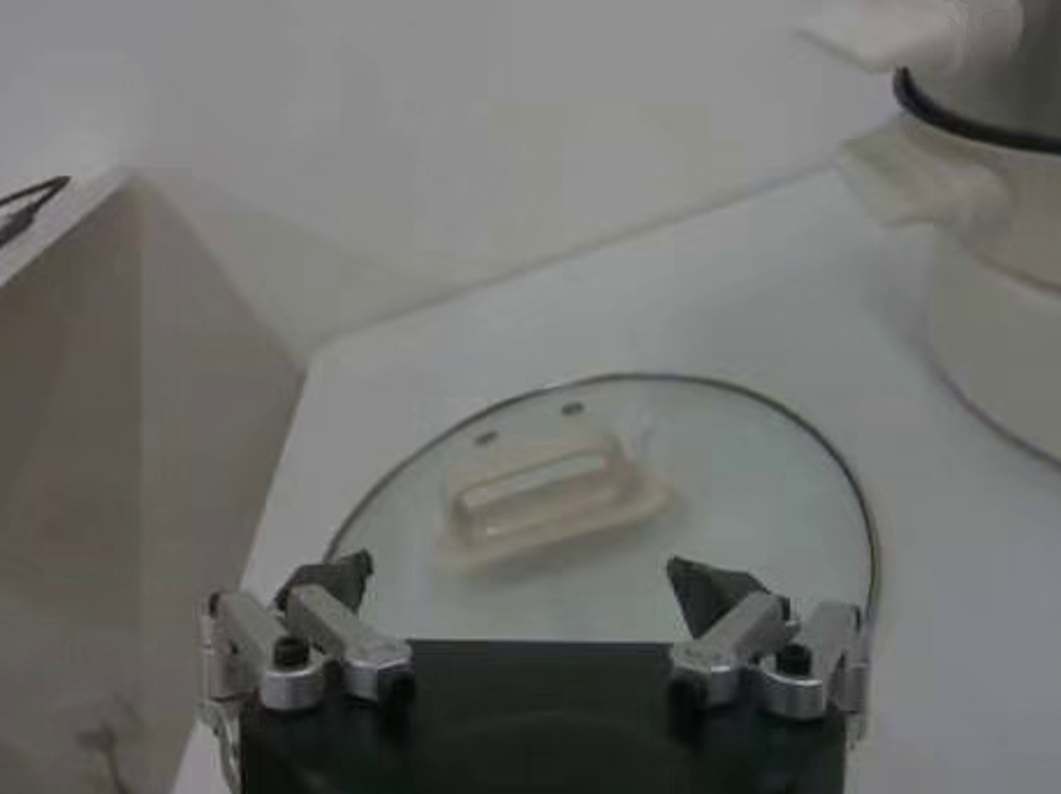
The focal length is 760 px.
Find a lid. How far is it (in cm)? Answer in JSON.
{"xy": [615, 473], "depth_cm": 35.7}
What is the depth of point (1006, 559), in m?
0.30
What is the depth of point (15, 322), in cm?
69.5
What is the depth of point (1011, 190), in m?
0.27
